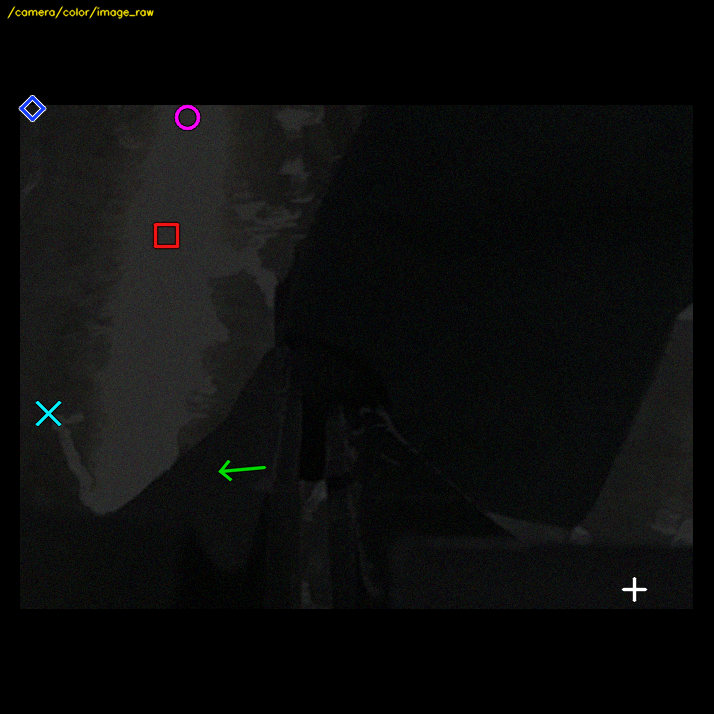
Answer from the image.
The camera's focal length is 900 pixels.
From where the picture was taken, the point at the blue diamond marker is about 373 mm away.
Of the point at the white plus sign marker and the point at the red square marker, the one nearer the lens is the point at the white plus sign marker.
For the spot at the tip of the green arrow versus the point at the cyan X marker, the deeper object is the point at the cyan X marker.
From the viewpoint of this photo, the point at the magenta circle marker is 374 mm away.
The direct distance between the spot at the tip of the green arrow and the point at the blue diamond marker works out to 325 mm.
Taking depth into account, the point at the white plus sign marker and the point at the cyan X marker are 407 mm apart.
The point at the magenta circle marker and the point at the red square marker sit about 52 mm from each other.
